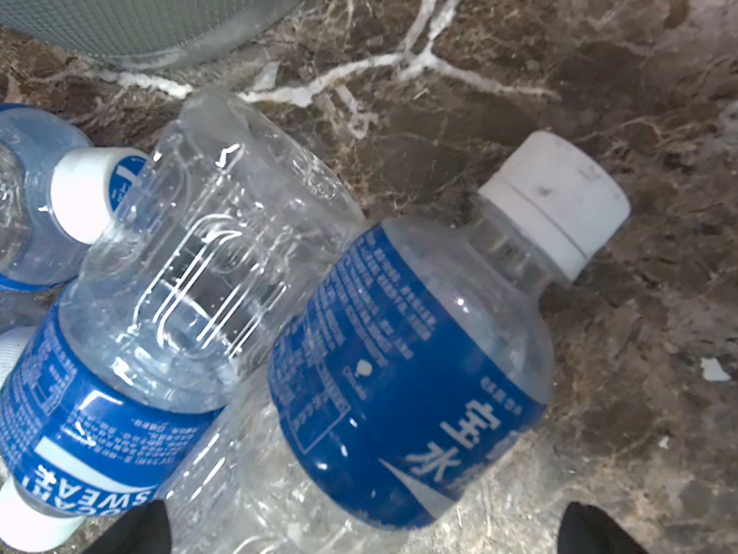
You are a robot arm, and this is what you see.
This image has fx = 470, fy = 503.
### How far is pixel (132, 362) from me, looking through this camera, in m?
0.125 m

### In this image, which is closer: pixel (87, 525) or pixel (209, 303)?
Pixel (209, 303)

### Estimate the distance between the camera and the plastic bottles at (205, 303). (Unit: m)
0.122 m

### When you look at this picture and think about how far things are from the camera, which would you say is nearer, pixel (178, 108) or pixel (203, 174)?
Pixel (203, 174)

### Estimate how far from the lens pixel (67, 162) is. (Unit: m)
0.148 m

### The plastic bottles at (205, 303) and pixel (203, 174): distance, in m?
0.031 m

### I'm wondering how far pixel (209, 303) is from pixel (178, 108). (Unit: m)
0.105 m

